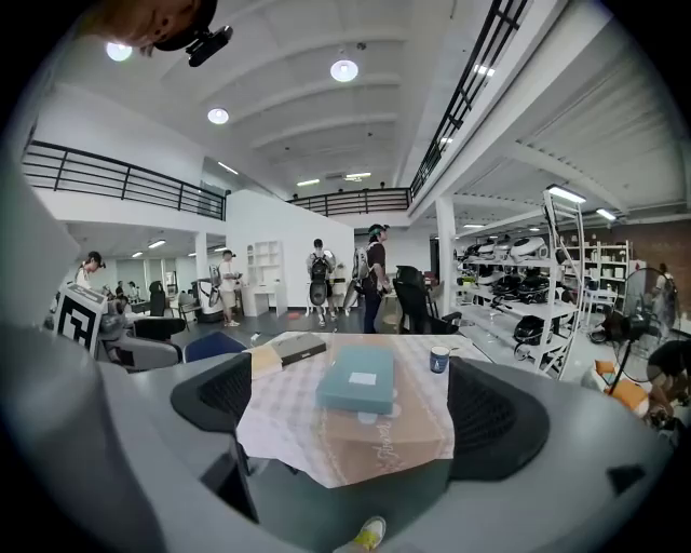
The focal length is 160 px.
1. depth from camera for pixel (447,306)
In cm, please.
271.9cm
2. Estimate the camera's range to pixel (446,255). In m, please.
2.644m
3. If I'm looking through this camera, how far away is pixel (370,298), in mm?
2111mm
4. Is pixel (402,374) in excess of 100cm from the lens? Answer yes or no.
no
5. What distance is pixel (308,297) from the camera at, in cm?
376.5cm
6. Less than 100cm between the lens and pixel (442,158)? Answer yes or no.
no
